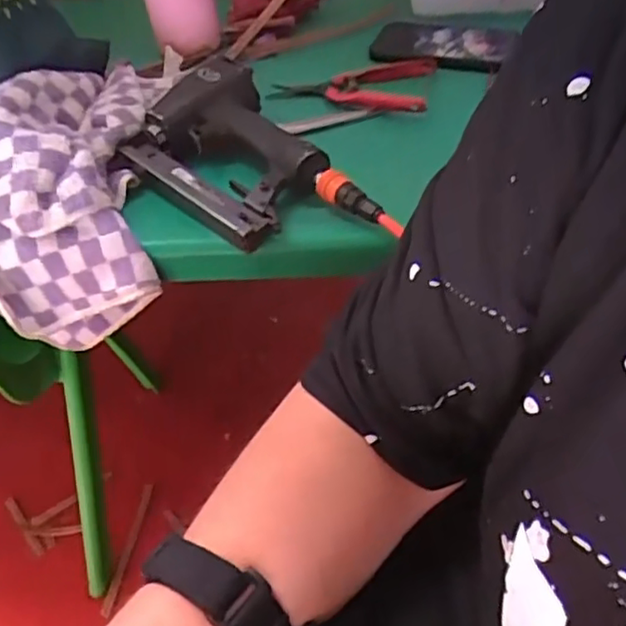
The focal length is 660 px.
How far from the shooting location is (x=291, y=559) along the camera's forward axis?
0.957 feet

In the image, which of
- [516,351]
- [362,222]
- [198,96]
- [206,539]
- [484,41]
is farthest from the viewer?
[484,41]

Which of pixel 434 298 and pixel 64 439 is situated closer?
pixel 434 298

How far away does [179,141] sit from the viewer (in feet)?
1.97

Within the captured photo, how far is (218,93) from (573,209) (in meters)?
0.46

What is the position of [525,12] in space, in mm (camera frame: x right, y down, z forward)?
(227, -321, 704)

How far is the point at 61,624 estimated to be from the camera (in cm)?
82.3

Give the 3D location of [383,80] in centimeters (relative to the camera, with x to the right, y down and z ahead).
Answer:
(6.9, -22.8, 64.7)

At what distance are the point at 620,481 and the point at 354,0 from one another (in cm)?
66.5

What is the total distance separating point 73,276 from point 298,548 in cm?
36.0

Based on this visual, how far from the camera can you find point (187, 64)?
2.298 ft

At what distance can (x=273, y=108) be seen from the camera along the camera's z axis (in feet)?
2.12

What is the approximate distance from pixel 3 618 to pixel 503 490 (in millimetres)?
810

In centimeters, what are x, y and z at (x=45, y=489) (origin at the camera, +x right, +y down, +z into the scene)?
(-37.6, 24.7, 92.6)

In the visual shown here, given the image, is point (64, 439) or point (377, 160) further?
point (64, 439)

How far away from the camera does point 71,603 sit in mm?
835

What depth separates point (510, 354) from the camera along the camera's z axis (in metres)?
0.24

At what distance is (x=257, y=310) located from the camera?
104.0 centimetres

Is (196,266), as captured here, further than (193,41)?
No

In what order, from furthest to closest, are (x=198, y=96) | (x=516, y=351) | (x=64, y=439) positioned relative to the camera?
(x=64, y=439), (x=198, y=96), (x=516, y=351)

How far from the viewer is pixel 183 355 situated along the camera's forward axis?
102.9 centimetres

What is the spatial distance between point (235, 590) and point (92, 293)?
355 mm

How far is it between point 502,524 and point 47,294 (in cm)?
46.0
